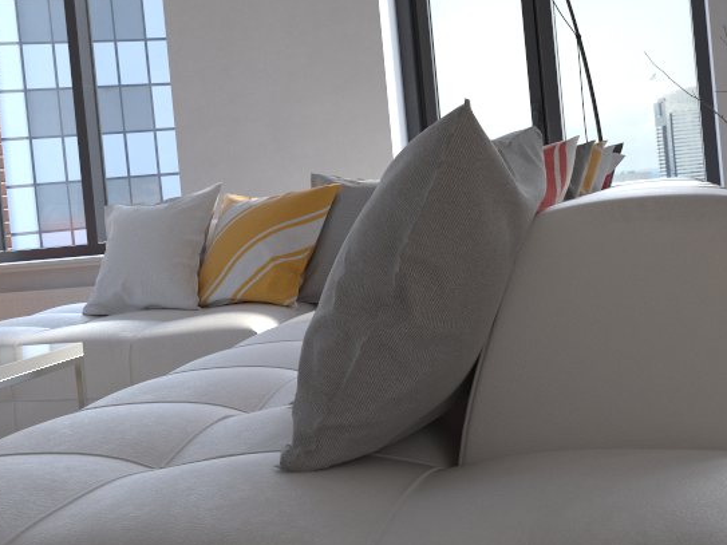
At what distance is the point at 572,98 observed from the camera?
5.39 metres

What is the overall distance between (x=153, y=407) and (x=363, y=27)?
3.37 m

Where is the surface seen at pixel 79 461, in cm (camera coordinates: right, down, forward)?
(-40, 27, 165)

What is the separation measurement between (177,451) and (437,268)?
570mm

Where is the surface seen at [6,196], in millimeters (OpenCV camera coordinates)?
(-1888, -402, 6121)

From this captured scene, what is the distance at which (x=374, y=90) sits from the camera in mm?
5128

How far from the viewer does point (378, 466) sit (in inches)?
58.6

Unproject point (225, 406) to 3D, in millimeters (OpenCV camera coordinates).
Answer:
(-245, 238, 2101)

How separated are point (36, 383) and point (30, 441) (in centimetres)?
182

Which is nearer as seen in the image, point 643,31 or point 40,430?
point 40,430

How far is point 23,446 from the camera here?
1797 mm

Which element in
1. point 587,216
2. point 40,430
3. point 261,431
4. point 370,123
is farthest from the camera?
point 370,123

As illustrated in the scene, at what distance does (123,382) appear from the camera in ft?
11.5

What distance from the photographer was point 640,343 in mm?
1525

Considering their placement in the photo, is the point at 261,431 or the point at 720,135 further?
the point at 720,135

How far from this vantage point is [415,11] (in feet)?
18.0

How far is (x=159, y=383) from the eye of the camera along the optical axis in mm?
2311

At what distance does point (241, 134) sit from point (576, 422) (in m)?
3.91

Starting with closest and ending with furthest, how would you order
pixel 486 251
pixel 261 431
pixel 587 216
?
pixel 486 251, pixel 587 216, pixel 261 431

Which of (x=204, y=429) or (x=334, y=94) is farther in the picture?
(x=334, y=94)

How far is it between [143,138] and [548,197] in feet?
13.7

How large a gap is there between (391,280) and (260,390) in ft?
2.79

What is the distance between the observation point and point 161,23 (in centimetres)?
583
